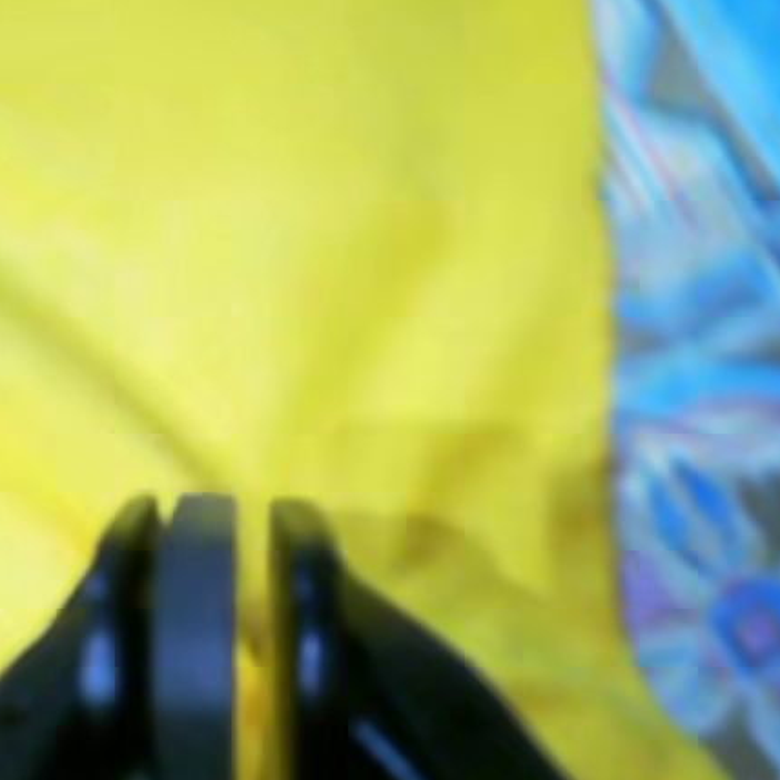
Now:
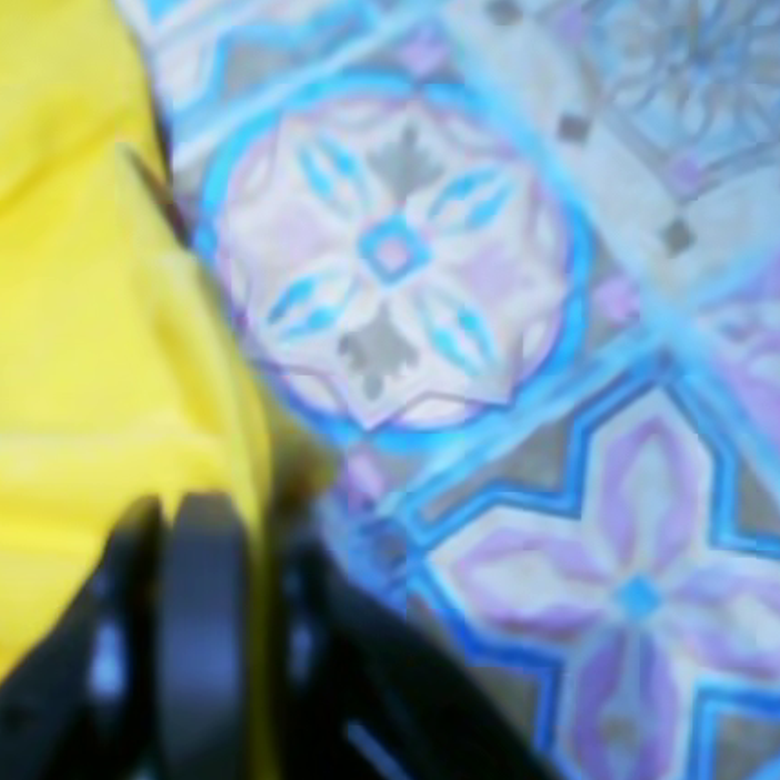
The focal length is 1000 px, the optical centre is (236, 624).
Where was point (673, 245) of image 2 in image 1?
out of view
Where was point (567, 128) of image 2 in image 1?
out of view
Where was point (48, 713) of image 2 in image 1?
on the gripper
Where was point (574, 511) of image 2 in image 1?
out of view
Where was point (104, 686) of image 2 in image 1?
on the gripper
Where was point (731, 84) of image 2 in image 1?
out of view
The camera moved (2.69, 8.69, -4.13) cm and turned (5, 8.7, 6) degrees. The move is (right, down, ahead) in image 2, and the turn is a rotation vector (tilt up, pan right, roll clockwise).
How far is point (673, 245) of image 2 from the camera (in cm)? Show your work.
Match in image 1: out of view, so can't triangulate
Depth by eye ≈ 21.9 cm
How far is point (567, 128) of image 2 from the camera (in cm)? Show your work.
Match in image 1: out of view, so can't triangulate
Depth by eye ≈ 22.2 cm
